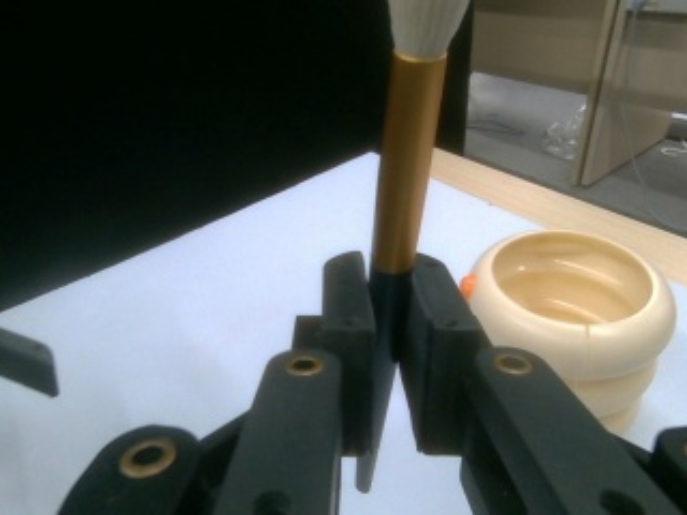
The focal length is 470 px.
I want to know how far pixel (241, 97) is from the camera. -> 105.5 cm
I'd like to know the distance between the cup seen at (572, 312) and the brush seen at (408, 162). -> 26.1 cm
Estimate the camera's range to the cup seen at (572, 312). -> 29.8 cm
how about pixel (497, 312), is it farther than 10 cm from the camera
(Y/N) -> Y
what depth is pixel (527, 380) at -> 6.5 cm
Please report the distance between the lens and the brush seen at (408, 162). -> 7.9 cm
Estimate, in the real 3D scene, the distance from pixel (497, 312) to pixel (16, 149). -> 90.1 cm
